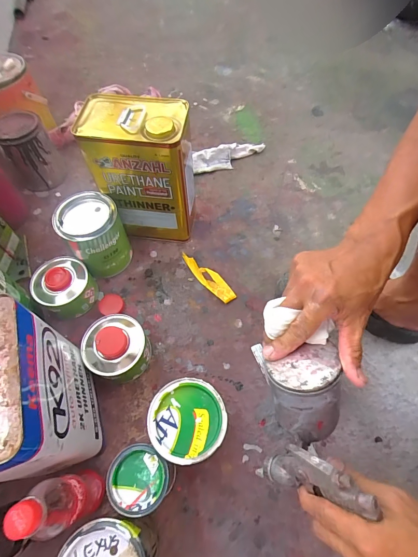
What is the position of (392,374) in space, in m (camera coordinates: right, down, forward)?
(0.315, 0.165, 0.537)

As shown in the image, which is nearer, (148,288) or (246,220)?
(148,288)

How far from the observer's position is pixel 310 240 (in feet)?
2.21

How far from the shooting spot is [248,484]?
1.528 feet

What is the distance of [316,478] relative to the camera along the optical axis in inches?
12.72

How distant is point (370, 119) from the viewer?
0.88 m

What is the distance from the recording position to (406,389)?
0.53 m

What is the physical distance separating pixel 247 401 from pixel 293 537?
0.609 ft

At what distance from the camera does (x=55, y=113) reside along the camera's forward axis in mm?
962

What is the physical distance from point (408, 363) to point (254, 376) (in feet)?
0.89

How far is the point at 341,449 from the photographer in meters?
0.49

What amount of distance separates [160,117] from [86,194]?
20.0cm

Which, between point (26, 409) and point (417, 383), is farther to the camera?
point (417, 383)

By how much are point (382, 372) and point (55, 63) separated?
1.36m

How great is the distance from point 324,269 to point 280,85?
873 millimetres

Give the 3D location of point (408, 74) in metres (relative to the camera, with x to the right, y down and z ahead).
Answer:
(0.621, -0.632, 0.970)

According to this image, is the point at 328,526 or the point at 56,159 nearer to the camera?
the point at 328,526

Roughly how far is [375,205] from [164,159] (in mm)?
308

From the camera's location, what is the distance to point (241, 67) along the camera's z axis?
1021 millimetres

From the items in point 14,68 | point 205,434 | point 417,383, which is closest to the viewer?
point 205,434

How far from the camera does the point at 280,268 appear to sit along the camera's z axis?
25.28 inches

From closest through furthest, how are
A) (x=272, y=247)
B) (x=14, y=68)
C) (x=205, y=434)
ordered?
(x=205, y=434) < (x=272, y=247) < (x=14, y=68)

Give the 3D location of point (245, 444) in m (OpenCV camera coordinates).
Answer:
(0.057, 0.263, 0.495)
